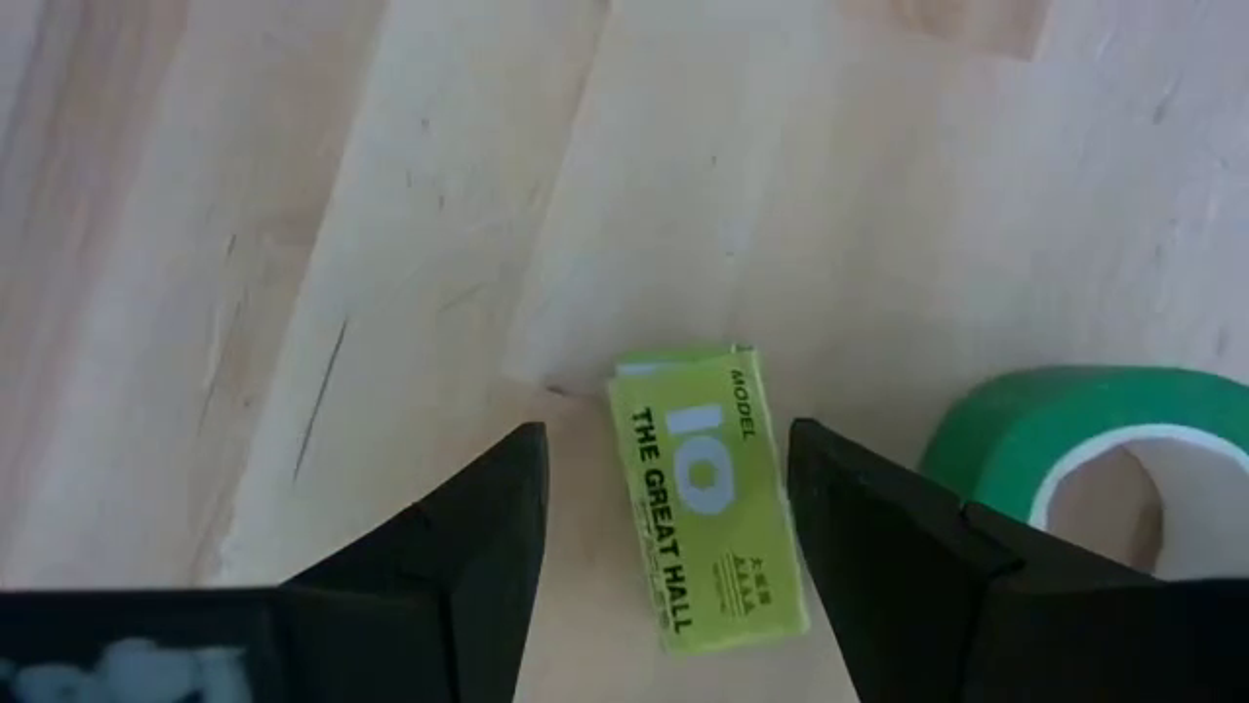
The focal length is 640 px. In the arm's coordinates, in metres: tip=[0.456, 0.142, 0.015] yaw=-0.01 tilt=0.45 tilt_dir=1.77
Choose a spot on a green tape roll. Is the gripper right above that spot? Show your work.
Green tape roll: at (1043, 418)
Going straight down, the gripper lands at: (683, 459)
Gap right in the picture ≈ 0.058 m
Gap up in the picture ≈ 0.007 m
Picture right, in the arm's axes = (cos(yaw), sin(yaw)) = (cos(-0.01), sin(-0.01)) = (1.000, -0.010)
Picture up, in the arm's axes = (-sin(yaw), cos(yaw)) = (0.010, 1.000)
Move = gap right · picture right + gap up · picture up = 0.058 · (1.000, -0.010) + 0.007 · (0.010, 1.000) = (0.058, 0.006) m
Target = tip + move = (0.456, 0.142) + (0.058, 0.006) = (0.514, 0.148) m
Distance to move = √(0.058² + 0.006²) = 0.058 m
Lined up (within 0.02 m)? 0.058 ≥ 0.02, so no
